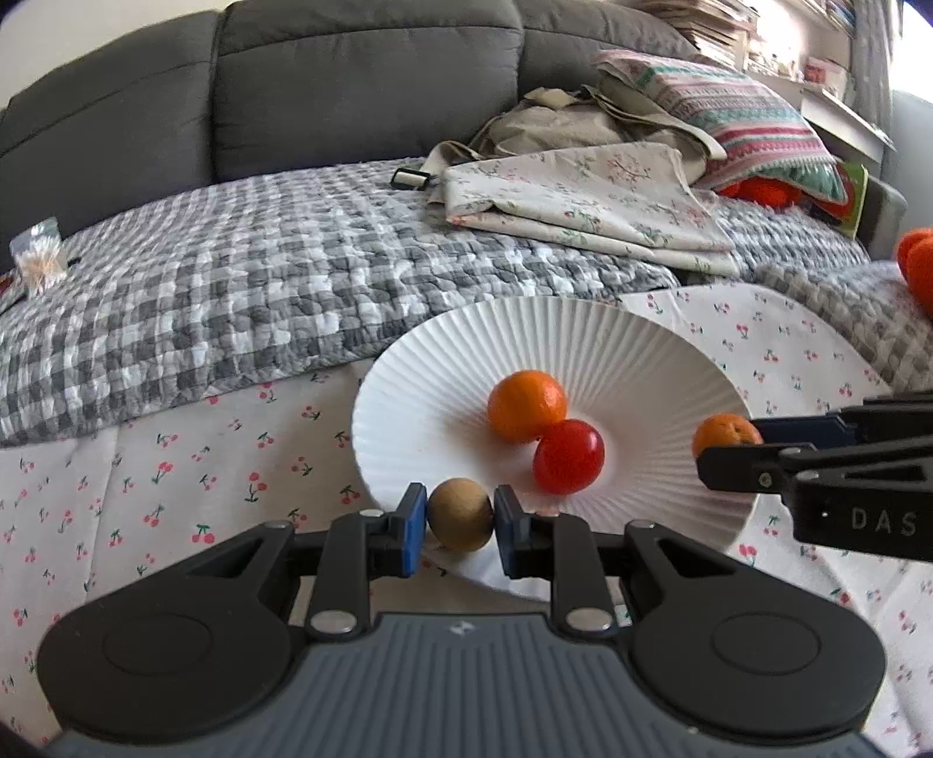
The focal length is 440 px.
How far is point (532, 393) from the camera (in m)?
0.22
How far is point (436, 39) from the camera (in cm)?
59.6
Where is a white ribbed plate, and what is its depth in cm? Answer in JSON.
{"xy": [659, 349], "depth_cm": 26.1}
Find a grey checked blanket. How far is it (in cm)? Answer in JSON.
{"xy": [232, 291], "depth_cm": 28.5}
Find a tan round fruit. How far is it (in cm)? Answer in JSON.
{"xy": [460, 522], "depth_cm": 13.1}
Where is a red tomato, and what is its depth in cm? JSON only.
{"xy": [568, 455], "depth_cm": 20.0}
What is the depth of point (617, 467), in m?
0.23
